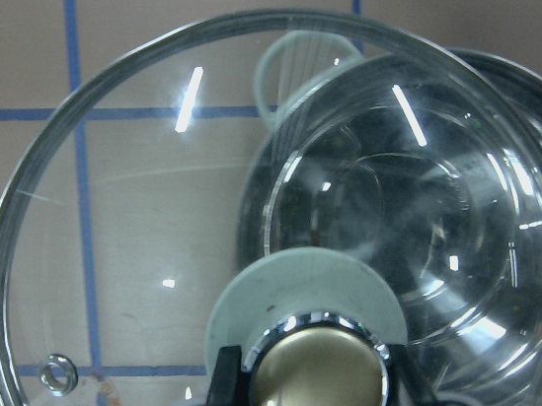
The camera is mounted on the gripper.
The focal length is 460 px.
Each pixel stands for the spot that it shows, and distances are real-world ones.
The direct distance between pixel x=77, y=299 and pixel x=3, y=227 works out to 10.1 inches.
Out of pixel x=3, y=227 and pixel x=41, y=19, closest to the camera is pixel x=3, y=227.
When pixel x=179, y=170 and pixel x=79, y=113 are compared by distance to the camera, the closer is pixel x=79, y=113.
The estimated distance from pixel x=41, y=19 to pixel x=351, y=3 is 10.4 inches.
